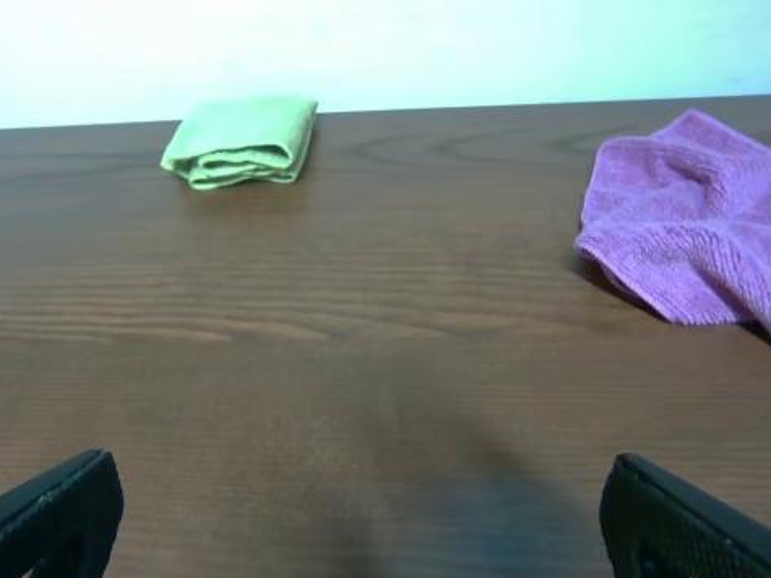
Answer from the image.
Question: Which is nearer the fingertip pads, the green cloth at pixel x=239, y=143 or the purple cloth at pixel x=726, y=232?
Answer: purple cloth

